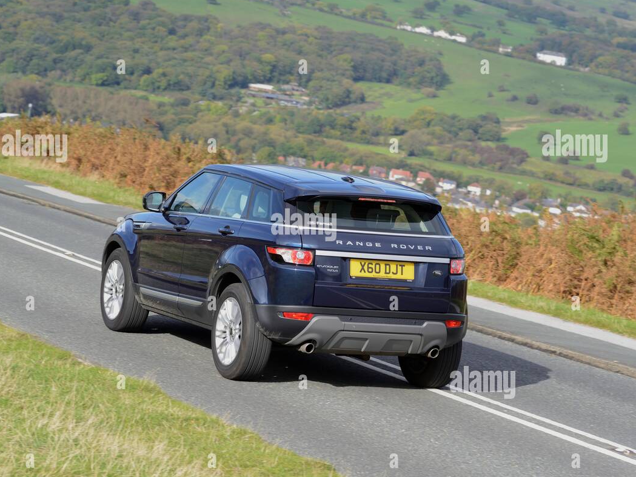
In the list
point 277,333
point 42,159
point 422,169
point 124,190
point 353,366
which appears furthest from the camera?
point 422,169

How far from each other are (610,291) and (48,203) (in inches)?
523

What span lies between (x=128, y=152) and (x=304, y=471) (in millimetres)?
26064

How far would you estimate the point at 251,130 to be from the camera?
58.4 m

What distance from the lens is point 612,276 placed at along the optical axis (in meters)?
16.9

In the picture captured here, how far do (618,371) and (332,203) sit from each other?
4.68 meters

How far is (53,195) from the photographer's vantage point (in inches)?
1042

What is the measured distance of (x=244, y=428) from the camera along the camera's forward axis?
6976mm

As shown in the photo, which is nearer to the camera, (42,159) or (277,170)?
(277,170)

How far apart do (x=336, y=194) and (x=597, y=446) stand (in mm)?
2852

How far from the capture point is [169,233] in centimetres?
998

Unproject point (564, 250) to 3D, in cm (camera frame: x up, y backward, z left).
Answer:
(-20, -1798, -431)

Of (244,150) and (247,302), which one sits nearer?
(247,302)

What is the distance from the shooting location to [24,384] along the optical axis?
24.4 feet

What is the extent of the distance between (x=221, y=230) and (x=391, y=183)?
1.66 meters

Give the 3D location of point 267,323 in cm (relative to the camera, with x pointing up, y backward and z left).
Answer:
(-69, -824, 40)

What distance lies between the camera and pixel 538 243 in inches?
745

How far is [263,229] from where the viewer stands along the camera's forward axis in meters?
8.54

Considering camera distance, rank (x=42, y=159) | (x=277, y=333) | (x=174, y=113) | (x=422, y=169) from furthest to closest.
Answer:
(x=174, y=113) → (x=422, y=169) → (x=42, y=159) → (x=277, y=333)

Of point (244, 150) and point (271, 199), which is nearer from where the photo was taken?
point (271, 199)

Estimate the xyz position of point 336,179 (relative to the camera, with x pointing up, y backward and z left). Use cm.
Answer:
(52, -914, -17)

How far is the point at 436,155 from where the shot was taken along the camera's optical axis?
68.5 metres

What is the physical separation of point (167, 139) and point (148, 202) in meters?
22.4
